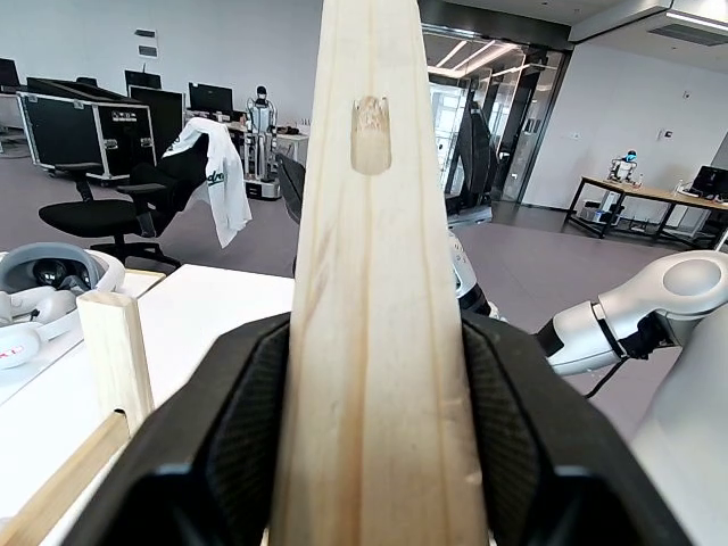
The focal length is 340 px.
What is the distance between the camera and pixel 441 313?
0.266 feet

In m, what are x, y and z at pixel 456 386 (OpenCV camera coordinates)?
(0.018, 0.019, 0.073)

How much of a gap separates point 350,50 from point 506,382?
12.0 centimetres

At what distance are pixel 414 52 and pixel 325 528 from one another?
14.0 centimetres

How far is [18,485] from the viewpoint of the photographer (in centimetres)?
35.1

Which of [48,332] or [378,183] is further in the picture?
[48,332]

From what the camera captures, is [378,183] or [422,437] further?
[378,183]

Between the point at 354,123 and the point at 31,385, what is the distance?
2.001ft

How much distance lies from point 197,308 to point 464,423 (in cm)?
70.4

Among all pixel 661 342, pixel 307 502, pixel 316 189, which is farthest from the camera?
pixel 661 342

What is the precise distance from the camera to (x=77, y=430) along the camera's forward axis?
1.370ft

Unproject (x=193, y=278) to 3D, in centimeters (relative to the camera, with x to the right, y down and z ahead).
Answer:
(-40.0, -4.4, 77.6)

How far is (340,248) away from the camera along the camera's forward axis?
88 millimetres

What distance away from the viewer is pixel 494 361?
2.57 inches

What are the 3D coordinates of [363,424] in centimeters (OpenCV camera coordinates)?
(-0.2, 2.6, 7.2)

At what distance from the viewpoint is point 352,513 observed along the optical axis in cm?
6.6

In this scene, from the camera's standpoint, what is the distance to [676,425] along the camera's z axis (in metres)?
0.298

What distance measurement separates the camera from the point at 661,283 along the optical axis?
1.042 ft

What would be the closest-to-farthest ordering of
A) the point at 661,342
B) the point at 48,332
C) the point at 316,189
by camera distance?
1. the point at 316,189
2. the point at 661,342
3. the point at 48,332

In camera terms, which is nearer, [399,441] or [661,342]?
[399,441]

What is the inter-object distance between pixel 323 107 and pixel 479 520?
11.6cm

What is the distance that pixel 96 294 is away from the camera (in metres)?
0.253

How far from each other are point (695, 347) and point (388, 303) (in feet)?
1.146
